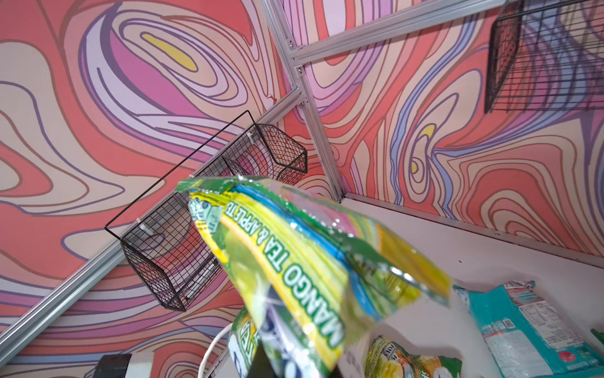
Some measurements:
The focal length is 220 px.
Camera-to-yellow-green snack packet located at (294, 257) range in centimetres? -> around 7.3 cm
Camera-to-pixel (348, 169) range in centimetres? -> around 76.8 cm
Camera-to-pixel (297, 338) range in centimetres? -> around 6.2 cm
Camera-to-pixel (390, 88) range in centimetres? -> around 50.8 cm
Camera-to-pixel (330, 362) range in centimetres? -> around 5.9 cm
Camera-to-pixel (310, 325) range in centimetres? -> around 6.3 cm
